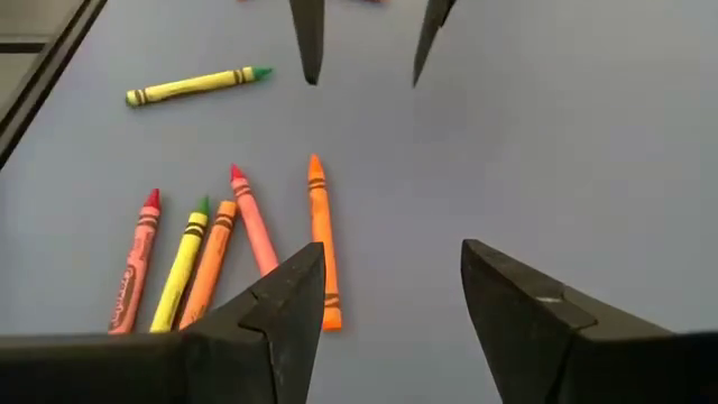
If the arm adds an item to the left end of the row formed by the orange crayon located at (318,181) and the yellow crayon located at (205,83), which one does it go next to, the yellow crayon located at (205,83) or the orange crayon located at (318,181)?
=> the yellow crayon
For a narrow frame that holds only half the photo, right or left, which half should go in so the yellow crayon located at (205,83) is excluded?
=> right
Along the image's horizontal, which way should someone push the orange crayon located at (318,181) to move it toward the red crayon located at (146,229), left or right?
=> left
